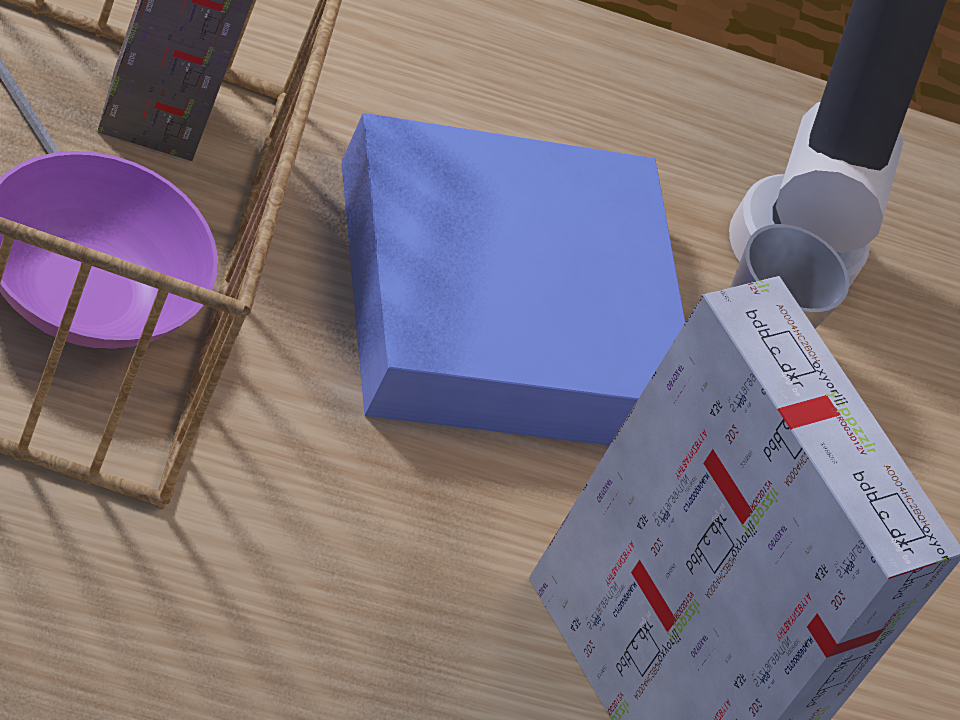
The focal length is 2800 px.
[request] Work out how far the bowl at (109, 223) is from the camera's viewpoint. [feet]
[reply] roughly 6.2 feet
[request] how far away is the box at (506, 279) from the bowl at (109, 223)
[feet]
[reply] roughly 0.9 feet
[request] Compute the depth of the box at (506, 279) in camera coordinates. [feet]
[reply] roughly 6.3 feet
[request] Q: distance between the surface at (280, 143) and the surface at (386, 145) in feet?
[reply] roughly 0.4 feet
[request] Can you tell if the surface at (836, 319) is more than 3.1 feet away from the camera? Return a boolean.
[reply] true
